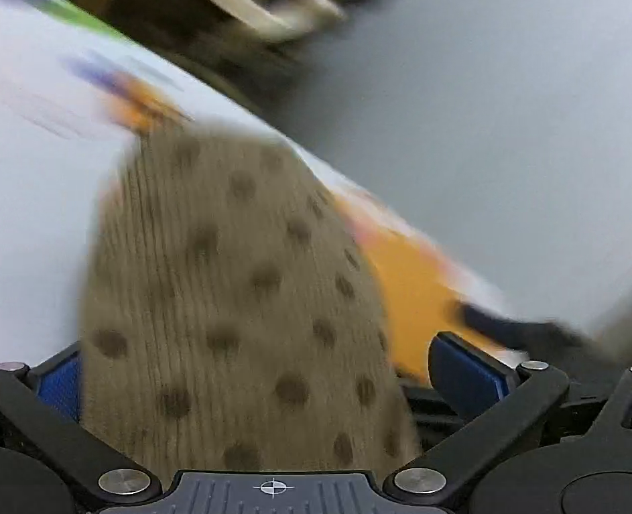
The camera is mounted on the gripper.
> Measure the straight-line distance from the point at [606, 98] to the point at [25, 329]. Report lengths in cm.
96.1cm or so.
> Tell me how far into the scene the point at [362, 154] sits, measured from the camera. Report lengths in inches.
The camera is 47.6in from the point at [362, 154].
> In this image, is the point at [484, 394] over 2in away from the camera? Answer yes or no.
Yes
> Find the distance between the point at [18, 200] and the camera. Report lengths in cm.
17.3cm from the camera.
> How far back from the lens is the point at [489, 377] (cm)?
It's 11.0cm away.
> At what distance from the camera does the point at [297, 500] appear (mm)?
Somewhere near 63mm.
